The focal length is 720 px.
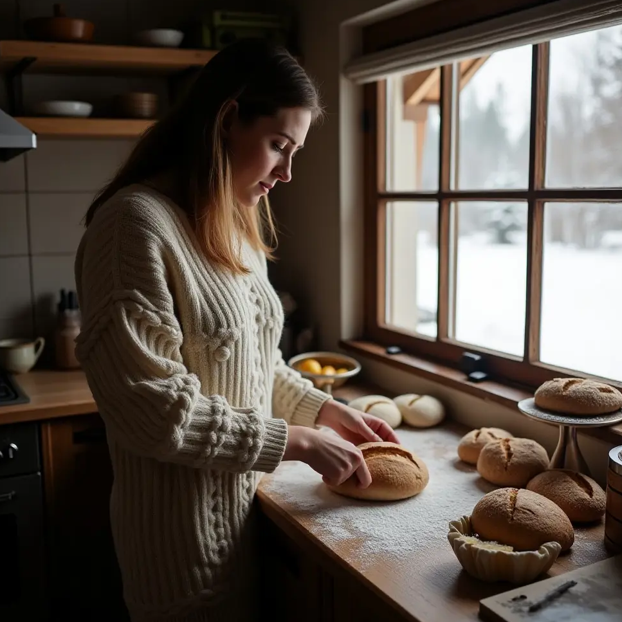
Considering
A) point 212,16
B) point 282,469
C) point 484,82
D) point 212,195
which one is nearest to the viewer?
point 212,195

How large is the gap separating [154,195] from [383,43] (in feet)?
3.39

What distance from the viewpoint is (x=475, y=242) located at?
1886mm

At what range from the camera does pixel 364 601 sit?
3.57 ft

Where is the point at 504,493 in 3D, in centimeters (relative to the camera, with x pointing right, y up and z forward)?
(31, -29, 117)

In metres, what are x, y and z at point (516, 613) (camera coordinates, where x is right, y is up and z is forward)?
(0.26, -0.39, 0.93)

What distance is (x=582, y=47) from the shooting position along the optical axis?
1.49 metres

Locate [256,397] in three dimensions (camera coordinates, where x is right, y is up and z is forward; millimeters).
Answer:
(-100, -159, 1335)

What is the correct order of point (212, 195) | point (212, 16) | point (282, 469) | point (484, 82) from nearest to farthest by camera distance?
point (212, 195) < point (282, 469) < point (484, 82) < point (212, 16)

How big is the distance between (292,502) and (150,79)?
1598 mm

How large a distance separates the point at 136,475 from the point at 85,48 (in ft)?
4.24

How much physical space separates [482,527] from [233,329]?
1.68 feet

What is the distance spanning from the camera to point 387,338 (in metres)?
2.12

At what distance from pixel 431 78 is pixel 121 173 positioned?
3.37 feet

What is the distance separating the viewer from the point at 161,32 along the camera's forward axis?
82.0 inches

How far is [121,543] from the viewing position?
4.27ft

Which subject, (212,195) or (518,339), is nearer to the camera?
(212,195)

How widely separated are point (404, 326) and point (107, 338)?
4.07 ft

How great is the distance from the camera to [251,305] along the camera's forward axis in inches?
52.1

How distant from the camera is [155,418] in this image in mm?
1082

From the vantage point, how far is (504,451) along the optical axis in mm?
1390

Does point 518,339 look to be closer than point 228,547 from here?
No

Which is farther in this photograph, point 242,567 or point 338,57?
point 338,57
